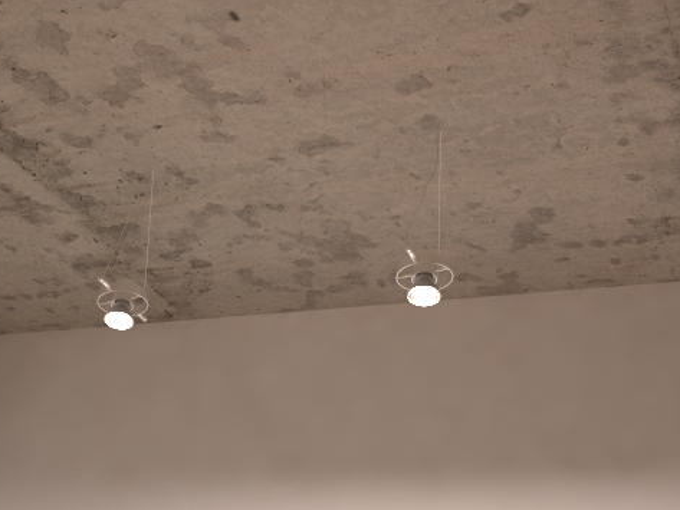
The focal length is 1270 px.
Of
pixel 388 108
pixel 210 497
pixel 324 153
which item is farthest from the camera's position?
pixel 210 497

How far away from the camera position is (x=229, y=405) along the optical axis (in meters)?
4.01

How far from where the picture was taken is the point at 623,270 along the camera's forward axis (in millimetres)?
3626

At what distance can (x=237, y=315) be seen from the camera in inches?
164

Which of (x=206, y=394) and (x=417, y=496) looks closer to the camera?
(x=417, y=496)

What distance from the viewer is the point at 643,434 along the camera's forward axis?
3448 mm

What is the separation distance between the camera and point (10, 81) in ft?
10.4

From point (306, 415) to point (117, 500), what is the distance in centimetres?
68

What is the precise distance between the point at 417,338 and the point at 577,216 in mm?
708

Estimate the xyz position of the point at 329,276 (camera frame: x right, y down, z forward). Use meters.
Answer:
(-0.03, 0.07, 3.87)

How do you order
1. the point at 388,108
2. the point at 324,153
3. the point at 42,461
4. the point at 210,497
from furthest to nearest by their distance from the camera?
1. the point at 42,461
2. the point at 210,497
3. the point at 324,153
4. the point at 388,108

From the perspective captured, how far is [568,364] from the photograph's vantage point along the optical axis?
3640 millimetres

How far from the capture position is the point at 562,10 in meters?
2.72

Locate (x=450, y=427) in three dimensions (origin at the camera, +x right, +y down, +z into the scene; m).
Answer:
(0.32, 0.50, 3.68)

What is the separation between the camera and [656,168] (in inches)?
125

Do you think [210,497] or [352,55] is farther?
[210,497]

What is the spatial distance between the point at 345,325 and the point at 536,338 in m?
0.62

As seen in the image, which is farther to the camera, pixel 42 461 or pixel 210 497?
pixel 42 461

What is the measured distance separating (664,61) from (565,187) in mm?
550

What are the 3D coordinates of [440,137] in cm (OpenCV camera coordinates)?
(24, -29, 314)

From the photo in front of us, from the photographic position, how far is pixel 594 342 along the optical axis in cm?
364

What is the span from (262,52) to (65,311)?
66.4 inches

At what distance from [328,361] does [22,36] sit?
57.4 inches
